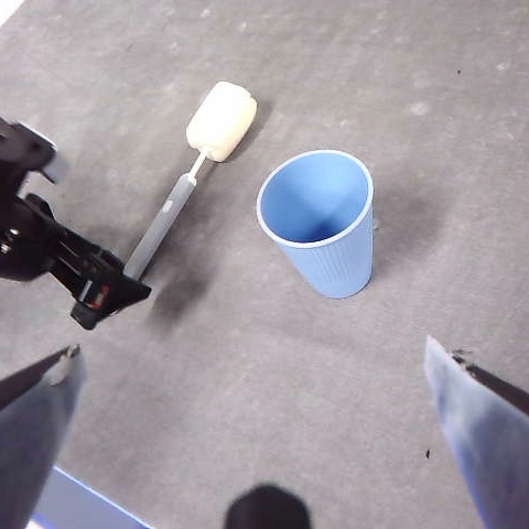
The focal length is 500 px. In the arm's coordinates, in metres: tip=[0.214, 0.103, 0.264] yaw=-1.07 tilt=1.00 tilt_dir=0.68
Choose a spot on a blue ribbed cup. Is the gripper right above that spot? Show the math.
Blue ribbed cup: pixel (313, 203)
Where the gripper would land: (356, 511)
Gap right in the picture: about -0.005 m
Gap up in the picture: about 0.215 m
Picture right, in the arm's axes = (cos(yaw), sin(yaw)) = (cos(-1.07), sin(-1.07)) = (0.480, -0.877)
Picture up, in the arm's axes = (-sin(yaw), cos(yaw)) = (0.877, 0.480)
Move = gap right * picture right + gap up * picture up = -0.005 * (0.480, -0.877) + 0.215 * (0.877, 0.480) = (0.186, 0.108) m
New position = tip + move = (0.214, 0.103) + (0.186, 0.108) = (0.400, 0.211) m
Length of the move = sqrt(0.186^2 + 0.108^2) = 0.215 m
Lined up (within 0.02 m)? 0.215 >= 0.02, so no
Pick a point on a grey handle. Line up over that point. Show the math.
Grey handle: pixel (142, 256)
Where the gripper would land: (356, 511)
Gap right in the picture: about -0.186 m
Gap up in the picture: about 0.232 m
Picture right, in the arm's axes = (cos(yaw), sin(yaw)) = (cos(-1.07), sin(-1.07)) = (0.480, -0.877)
Picture up, in the arm's axes = (-sin(yaw), cos(yaw)) = (0.877, 0.480)
Move = gap right * picture right + gap up * picture up = -0.186 * (0.480, -0.877) + 0.232 * (0.877, 0.480) = (0.114, 0.274) m
New position = tip + move = (0.214, 0.103) + (0.114, 0.274) = (0.328, 0.377) m
Length of the move = sqrt(0.114^2 + 0.274^2) = 0.297 m
Lined up already (within 0.02 m)? 0.297 >= 0.02, so no
